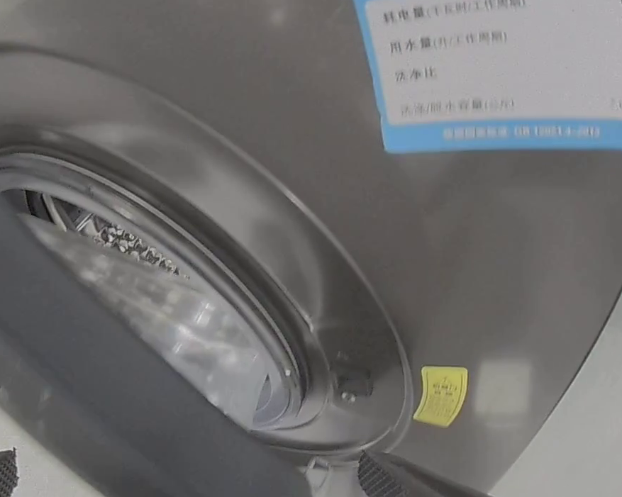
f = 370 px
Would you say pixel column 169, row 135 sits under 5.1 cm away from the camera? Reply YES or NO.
NO
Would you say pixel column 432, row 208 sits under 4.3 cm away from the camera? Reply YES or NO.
NO
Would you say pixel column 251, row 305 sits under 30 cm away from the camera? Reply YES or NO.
YES
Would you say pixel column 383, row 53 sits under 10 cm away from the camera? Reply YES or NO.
YES
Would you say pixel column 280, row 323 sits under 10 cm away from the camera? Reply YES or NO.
NO
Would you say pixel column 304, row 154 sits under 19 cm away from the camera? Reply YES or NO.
YES
